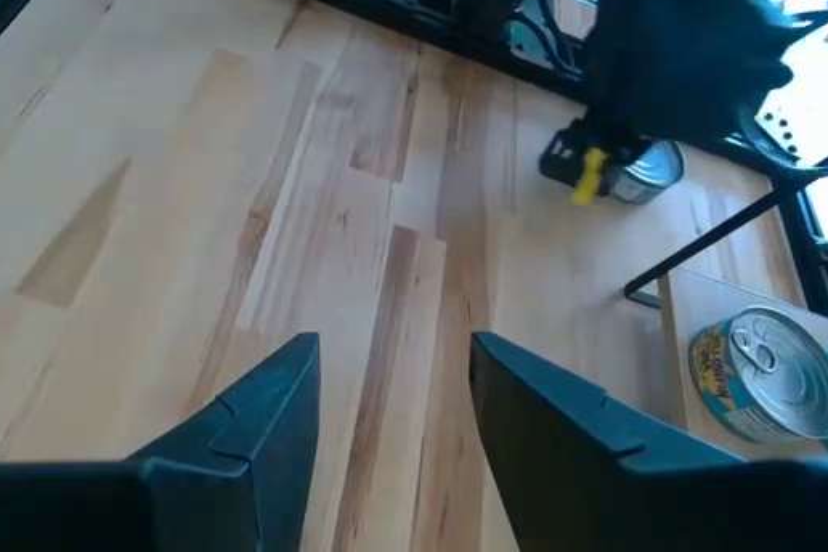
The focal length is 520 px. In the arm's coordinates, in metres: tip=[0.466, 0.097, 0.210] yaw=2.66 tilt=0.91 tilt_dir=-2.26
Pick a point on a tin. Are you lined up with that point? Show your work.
Tin: at (766, 377)
Spot straight below the gripper: (272, 485)
Offset right in the picture ≈ 0.293 m
Offset up in the picture ≈ 0.064 m
Picture right, in the arm's axes = (cos(yaw), sin(yaw)) = (cos(2.66), sin(2.66)) = (-0.886, 0.463)
Picture up, in the arm's axes = (-sin(yaw), cos(yaw)) = (-0.463, -0.886)
Move = offset right × picture right + offset up × picture up = 0.293 × (-0.886, 0.463) + 0.064 × (-0.463, -0.886) = (-0.289, 0.079) m
Target = tip + move = (0.466, 0.097) + (-0.289, 0.079) = (0.177, 0.176) m
Distance to move = √((-0.289)² + 0.079²) = 0.300 m
Lined up (within 0.02 m)? 0.300 ≥ 0.02, so no
